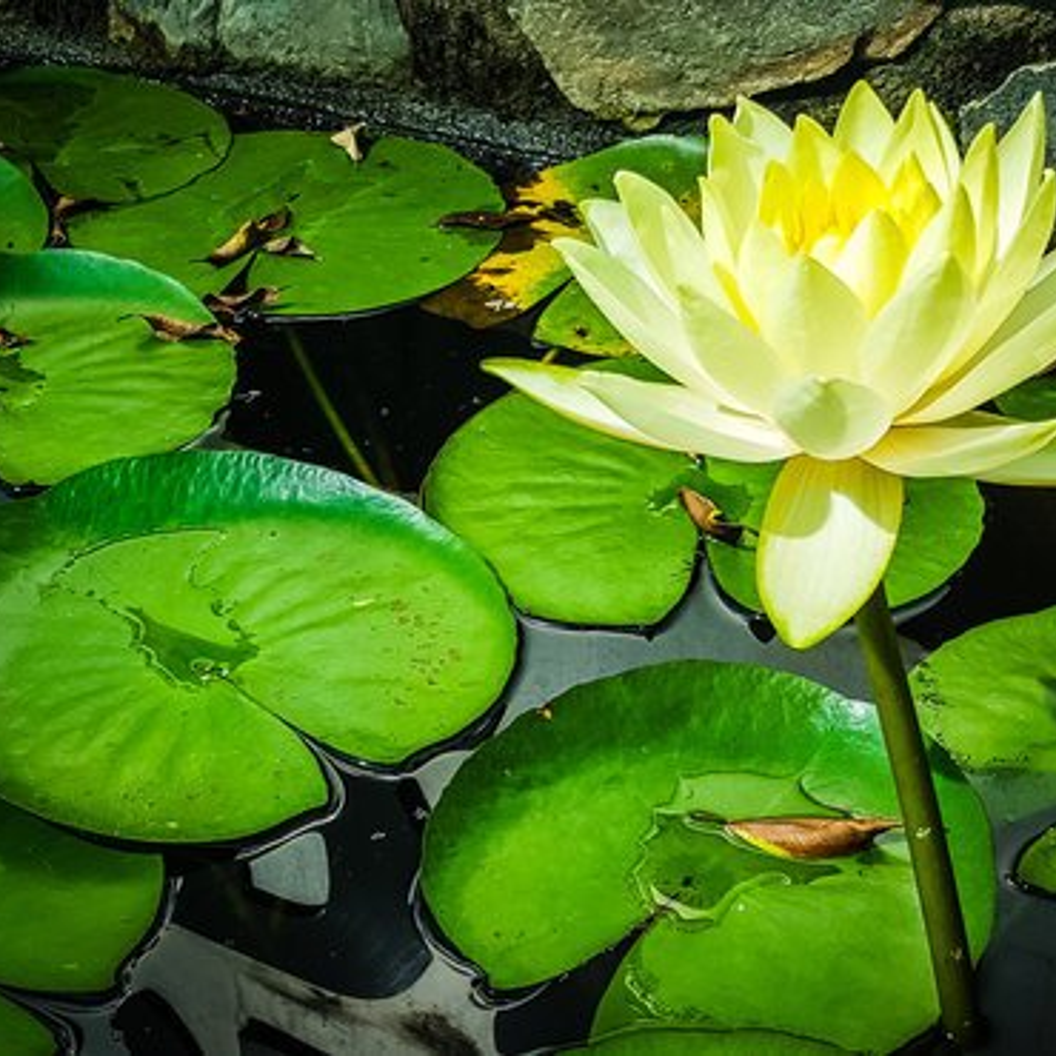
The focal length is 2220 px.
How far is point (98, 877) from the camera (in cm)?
58.0
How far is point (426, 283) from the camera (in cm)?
82.4
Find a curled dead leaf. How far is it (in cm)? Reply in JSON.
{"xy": [811, 834], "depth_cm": 56.9}
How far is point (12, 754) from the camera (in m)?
0.589
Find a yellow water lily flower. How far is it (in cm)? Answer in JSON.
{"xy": [857, 329], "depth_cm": 46.3}
